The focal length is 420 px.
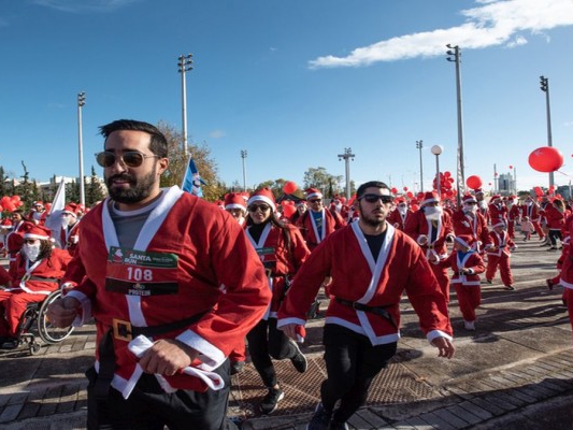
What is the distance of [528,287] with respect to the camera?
8.95m

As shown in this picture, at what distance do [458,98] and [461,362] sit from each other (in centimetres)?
1968

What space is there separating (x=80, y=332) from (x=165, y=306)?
5.30 m

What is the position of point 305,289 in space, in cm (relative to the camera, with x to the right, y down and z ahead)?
(14, 56, 313)

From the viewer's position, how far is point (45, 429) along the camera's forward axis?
10.7ft

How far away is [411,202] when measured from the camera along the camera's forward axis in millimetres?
15824

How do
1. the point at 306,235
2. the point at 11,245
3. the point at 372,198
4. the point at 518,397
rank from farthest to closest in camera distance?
1. the point at 306,235
2. the point at 11,245
3. the point at 518,397
4. the point at 372,198

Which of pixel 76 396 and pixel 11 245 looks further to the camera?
pixel 11 245

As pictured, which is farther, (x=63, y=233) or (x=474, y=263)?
(x=63, y=233)

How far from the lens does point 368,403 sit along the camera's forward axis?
3.70m

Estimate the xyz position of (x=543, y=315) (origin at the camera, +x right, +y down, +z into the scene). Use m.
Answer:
(3.98, 1.56, 6.62)

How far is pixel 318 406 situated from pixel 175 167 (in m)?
18.8

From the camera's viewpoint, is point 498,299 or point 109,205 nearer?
point 109,205

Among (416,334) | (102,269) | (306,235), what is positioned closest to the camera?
(102,269)

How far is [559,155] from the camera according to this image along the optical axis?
7.20 m

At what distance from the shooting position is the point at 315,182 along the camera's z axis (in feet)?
244

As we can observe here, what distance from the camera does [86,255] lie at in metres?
2.07

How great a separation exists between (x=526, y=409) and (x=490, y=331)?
2.41 metres

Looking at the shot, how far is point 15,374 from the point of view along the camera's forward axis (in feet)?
15.0

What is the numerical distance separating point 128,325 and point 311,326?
15.2ft

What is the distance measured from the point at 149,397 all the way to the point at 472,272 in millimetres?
5376

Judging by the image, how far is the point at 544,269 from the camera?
37.2ft

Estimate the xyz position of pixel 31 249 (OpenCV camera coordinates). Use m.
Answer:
(-3.54, 0.49, 5.70)
